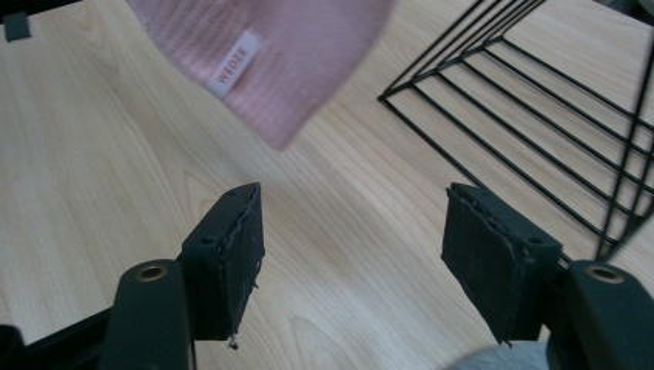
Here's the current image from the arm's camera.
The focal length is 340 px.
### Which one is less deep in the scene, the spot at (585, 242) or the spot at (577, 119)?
spot at (585, 242)

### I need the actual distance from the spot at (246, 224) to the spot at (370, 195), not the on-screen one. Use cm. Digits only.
15.4

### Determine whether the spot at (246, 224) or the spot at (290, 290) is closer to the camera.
spot at (246, 224)

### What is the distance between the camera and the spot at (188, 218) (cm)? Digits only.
21.9

